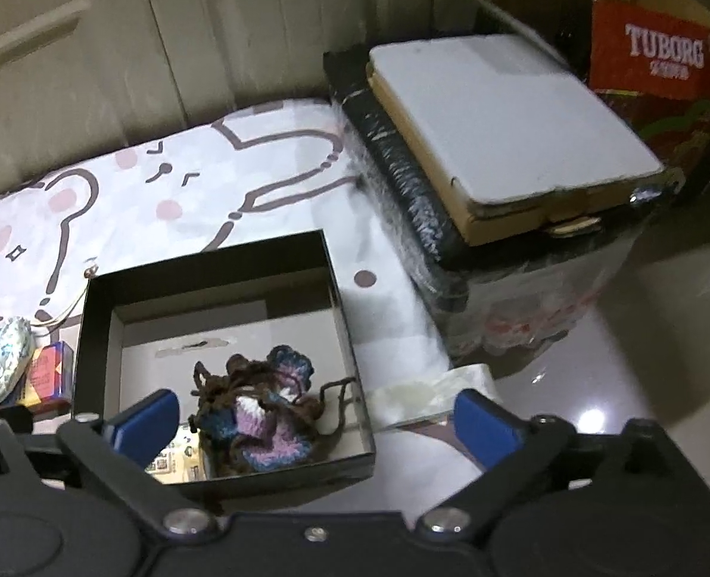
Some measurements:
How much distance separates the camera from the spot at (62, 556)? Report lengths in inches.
about 1.6 inches
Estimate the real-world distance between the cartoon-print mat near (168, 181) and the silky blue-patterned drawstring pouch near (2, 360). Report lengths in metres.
about 0.283 metres
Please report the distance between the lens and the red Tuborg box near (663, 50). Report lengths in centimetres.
about 38.0 centimetres
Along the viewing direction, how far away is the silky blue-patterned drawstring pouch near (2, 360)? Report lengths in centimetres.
about 30.2 centimetres
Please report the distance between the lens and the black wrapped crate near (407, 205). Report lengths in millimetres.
about 353 millimetres
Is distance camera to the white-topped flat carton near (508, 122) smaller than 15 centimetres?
no
